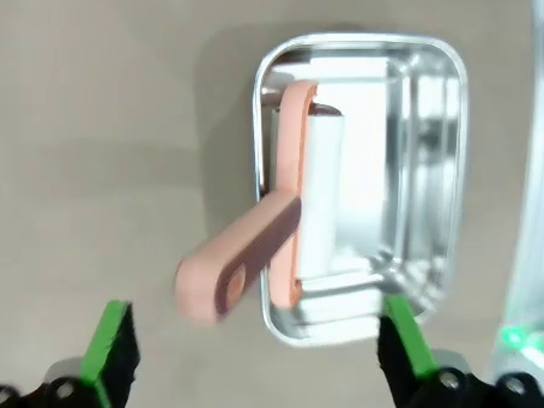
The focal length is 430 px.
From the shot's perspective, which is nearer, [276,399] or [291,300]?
[291,300]

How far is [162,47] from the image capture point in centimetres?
24.8

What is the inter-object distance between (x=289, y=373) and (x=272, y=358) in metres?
0.02

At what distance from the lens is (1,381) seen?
29.4cm

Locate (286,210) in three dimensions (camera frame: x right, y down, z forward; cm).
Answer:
(0.7, 0.3, 20.9)

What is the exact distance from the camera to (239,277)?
153mm

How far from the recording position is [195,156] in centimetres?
27.4

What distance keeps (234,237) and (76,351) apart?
0.22m

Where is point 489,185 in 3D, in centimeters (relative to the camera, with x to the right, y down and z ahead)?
(17.9, -1.4, 32.7)

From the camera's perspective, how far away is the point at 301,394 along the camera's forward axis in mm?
353

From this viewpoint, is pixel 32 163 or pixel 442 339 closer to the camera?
pixel 32 163

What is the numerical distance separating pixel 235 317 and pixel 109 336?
20.5cm

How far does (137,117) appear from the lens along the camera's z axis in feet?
0.85

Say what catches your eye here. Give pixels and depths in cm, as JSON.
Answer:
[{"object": "pan", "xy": [431, 169], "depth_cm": 27.9}]

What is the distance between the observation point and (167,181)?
27.5 cm

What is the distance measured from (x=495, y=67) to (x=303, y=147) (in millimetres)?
187

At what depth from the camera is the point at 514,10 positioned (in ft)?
0.93
